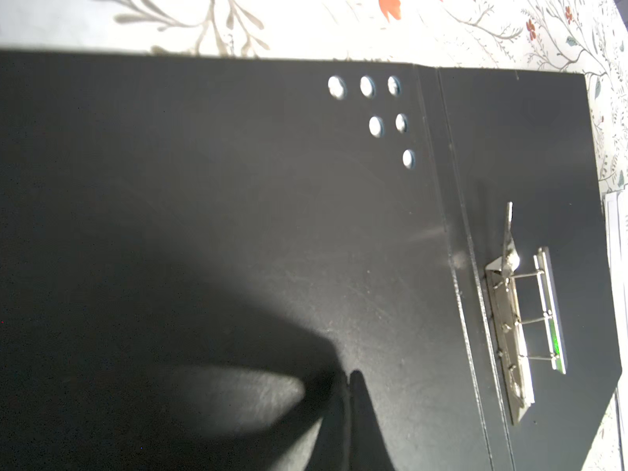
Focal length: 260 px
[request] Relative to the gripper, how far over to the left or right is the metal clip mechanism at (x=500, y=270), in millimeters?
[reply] right: 89 millimeters
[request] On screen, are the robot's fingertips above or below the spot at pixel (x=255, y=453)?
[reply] above
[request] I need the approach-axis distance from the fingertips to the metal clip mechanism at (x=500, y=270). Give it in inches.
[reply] 2.5 inches
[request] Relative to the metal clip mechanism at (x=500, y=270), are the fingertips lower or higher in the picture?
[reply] lower
